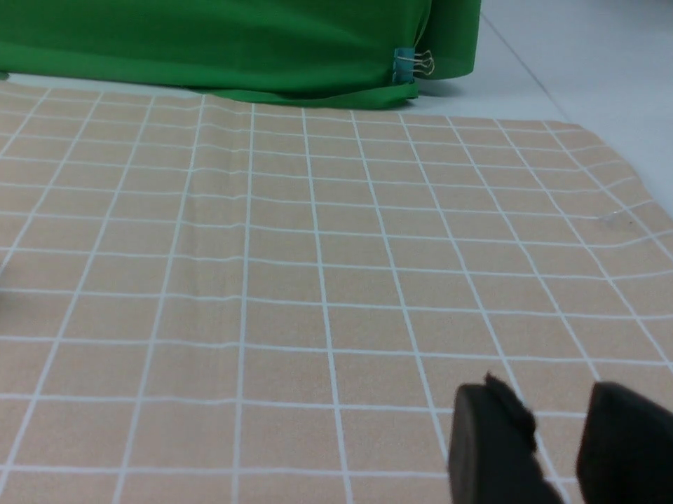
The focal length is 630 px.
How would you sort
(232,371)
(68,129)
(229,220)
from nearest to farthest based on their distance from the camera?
(232,371) < (229,220) < (68,129)

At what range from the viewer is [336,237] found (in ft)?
1.418

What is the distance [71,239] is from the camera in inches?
15.52

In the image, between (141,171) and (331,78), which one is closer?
(141,171)

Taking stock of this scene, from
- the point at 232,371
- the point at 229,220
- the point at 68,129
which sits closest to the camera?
the point at 232,371

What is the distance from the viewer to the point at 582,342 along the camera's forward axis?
36.9cm

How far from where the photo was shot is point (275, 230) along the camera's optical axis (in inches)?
16.99

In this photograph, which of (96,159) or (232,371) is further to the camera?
(96,159)

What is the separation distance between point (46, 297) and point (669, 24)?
1.092 meters

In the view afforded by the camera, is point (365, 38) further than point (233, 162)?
Yes

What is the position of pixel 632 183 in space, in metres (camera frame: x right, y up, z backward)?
(0.248, 0.057, -0.548)

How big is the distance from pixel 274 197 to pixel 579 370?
236 millimetres

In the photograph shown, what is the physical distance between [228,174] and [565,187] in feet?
0.894

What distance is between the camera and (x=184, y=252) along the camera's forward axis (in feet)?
1.304

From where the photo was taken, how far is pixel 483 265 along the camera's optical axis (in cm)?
42.0

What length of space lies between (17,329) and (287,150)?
0.894 feet

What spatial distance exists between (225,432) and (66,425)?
0.071 m

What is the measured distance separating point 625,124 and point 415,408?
1.578ft

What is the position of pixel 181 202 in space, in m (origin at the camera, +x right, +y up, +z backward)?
(-0.110, 0.035, -0.446)

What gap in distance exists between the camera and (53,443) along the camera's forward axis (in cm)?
27.2

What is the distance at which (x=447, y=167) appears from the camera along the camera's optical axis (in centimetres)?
54.0

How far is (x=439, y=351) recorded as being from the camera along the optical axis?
349 millimetres

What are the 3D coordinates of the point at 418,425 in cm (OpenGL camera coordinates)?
(3.9, -8.3, -30.5)
